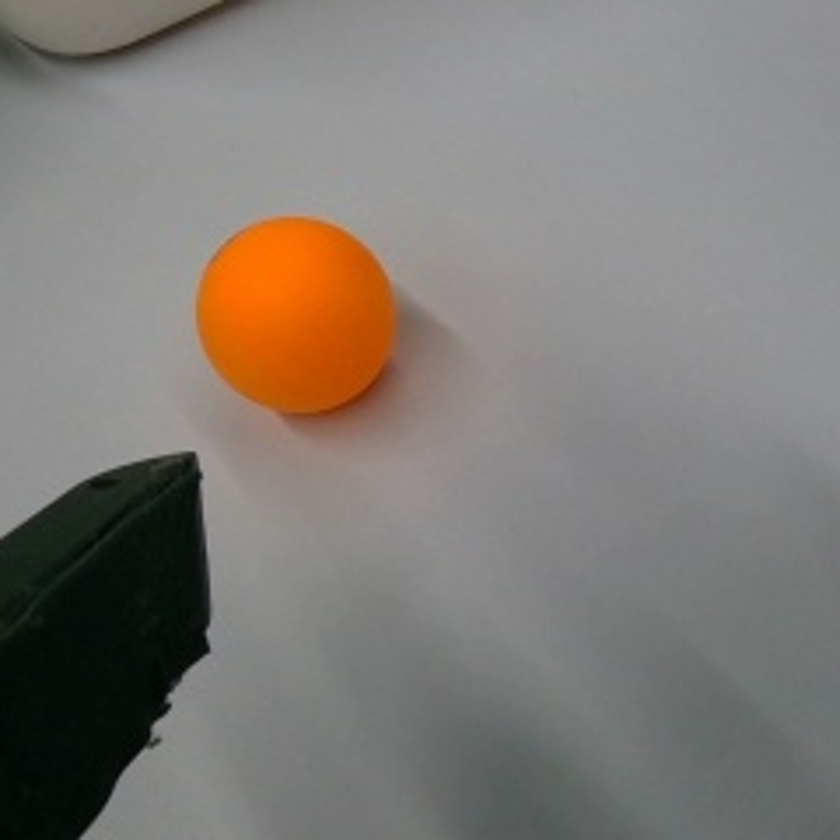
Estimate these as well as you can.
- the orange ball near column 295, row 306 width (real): 37 millimeters
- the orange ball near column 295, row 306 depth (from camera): 140 millimeters
